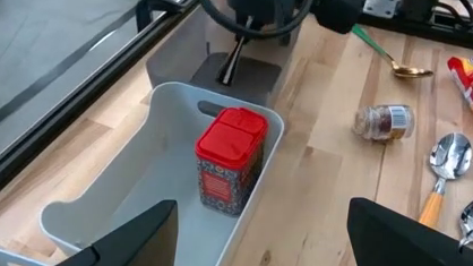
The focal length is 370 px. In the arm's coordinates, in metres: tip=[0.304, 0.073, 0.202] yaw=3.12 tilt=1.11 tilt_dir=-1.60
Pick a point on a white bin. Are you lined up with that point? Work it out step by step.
White bin: pixel (149, 174)
Where the gripper would land if lowered straight down: below the image
Error right in the image ≈ -0.095 m
Error up in the image ≈ 0.190 m
Image right, in the arm's axes = (cos(yaw), sin(yaw)) = (cos(3.12), sin(3.12)) = (-1.000, 0.022)
Image up, in the arm's axes = (-sin(yaw), cos(yaw)) = (-0.022, -1.000)
Move = error right × image right + error up × image up = -0.095 × (-1.000, 0.022) + 0.190 × (-0.022, -1.000) = (0.091, -0.192) m
Goal = tip + move = (0.304, 0.073) + (0.091, -0.192) = (0.395, -0.119) m
Distance to move = √(0.091² + (-0.192)²) = 0.212 m
Lined up (within 0.02 m)? 0.212 ≥ 0.02, so no
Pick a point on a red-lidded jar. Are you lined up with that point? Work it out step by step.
Red-lidded jar: pixel (230, 145)
Where the gripper would land if lowered straight down: below the image
Error right in the image ≈ -0.009 m
Error up in the image ≈ 0.157 m
Image right, in the arm's axes = (cos(yaw), sin(yaw)) = (cos(3.12), sin(3.12)) = (-1.000, 0.022)
Image up, in the arm's axes = (-sin(yaw), cos(yaw)) = (-0.022, -1.000)
Move = error right × image right + error up × image up = -0.009 × (-1.000, 0.022) + 0.157 × (-0.022, -1.000) = (0.006, -0.157) m
Goal = tip + move = (0.304, 0.073) + (0.006, -0.157) = (0.310, -0.084) m
Distance to move = √(0.006² + (-0.157)²) = 0.157 m
Lined up (within 0.02 m)? 0.157 ≥ 0.02, so no
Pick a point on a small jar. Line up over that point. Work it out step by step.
Small jar: pixel (383, 121)
Where the gripper would land if lowered straight down: below the image
Error right in the image ≈ 0.167 m
Error up in the image ≈ 0.254 m
Image right, in the arm's axes = (cos(yaw), sin(yaw)) = (cos(3.12), sin(3.12)) = (-1.000, 0.022)
Image up, in the arm's axes = (-sin(yaw), cos(yaw)) = (-0.022, -1.000)
Move = error right × image right + error up × image up = 0.167 × (-1.000, 0.022) + 0.254 × (-0.022, -1.000) = (-0.173, -0.250) m
Goal = tip + move = (0.304, 0.073) + (-0.173, -0.250) = (0.131, -0.177) m
Distance to move = √((-0.173)² + (-0.250)²) = 0.304 m
Lined up to begin with (within 0.02 m)? 0.304 ≥ 0.02, so no
